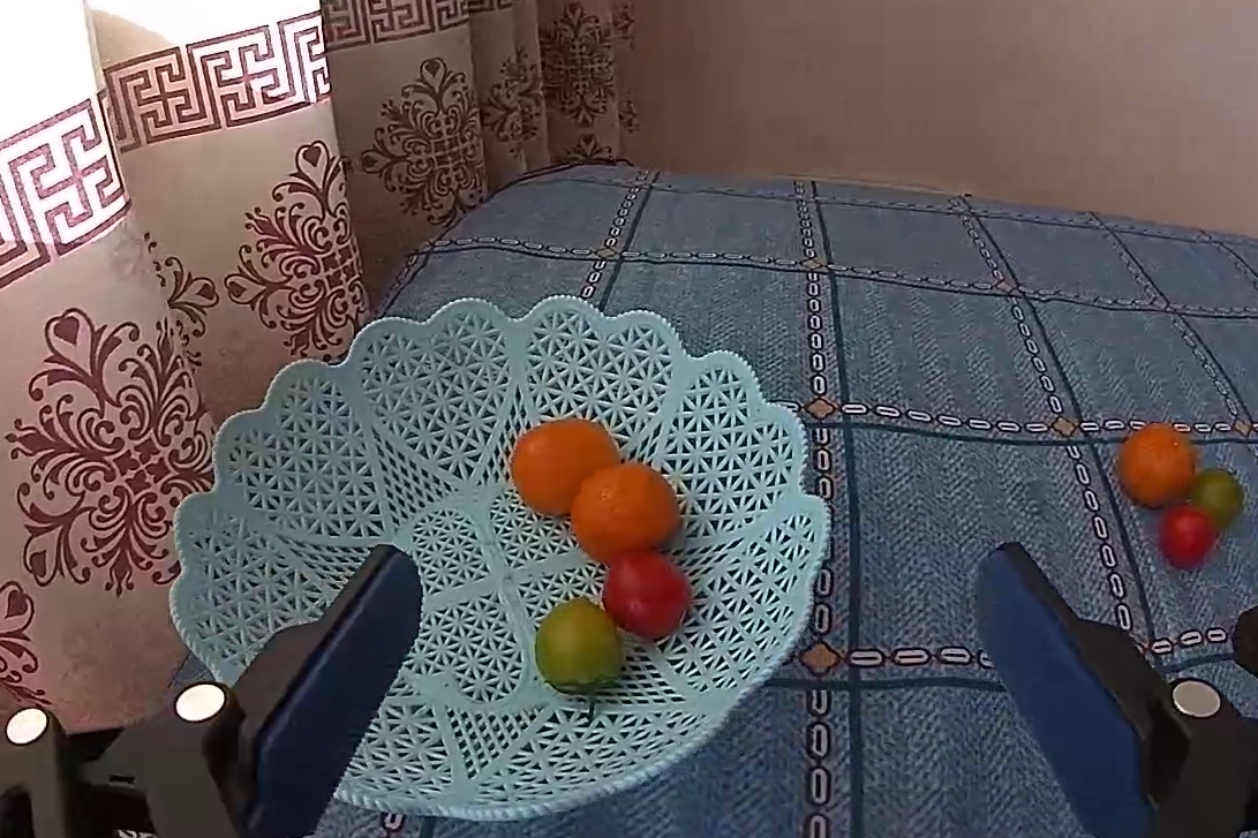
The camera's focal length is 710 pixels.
The basket at (331, 454) won't move. To reach it, does the red tomato at (647, 593) go up or down in the image?
=> up
If the basket at (331, 454) were picked up and set down at the red tomato at (647, 593), which way would it have moved across the image: left or right?
=> right
Which is it in the photo: is the green tomato at (578, 643) to the left or to the right of the basket at (331, 454)?
=> right
